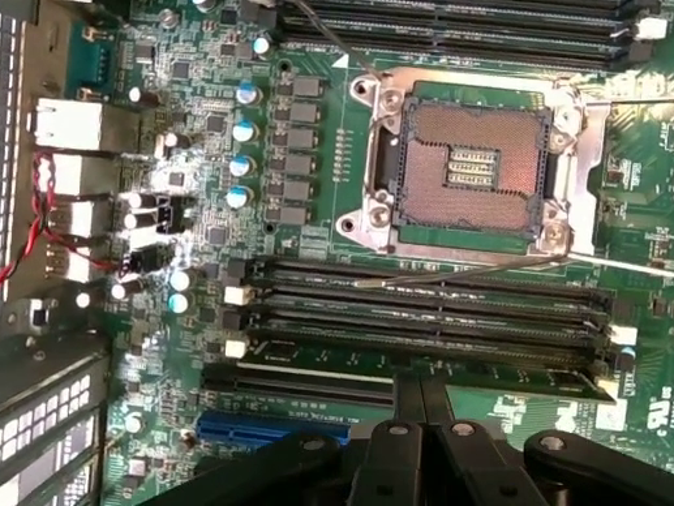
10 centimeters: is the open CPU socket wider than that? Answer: No
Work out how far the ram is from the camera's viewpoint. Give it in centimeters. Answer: 20.7
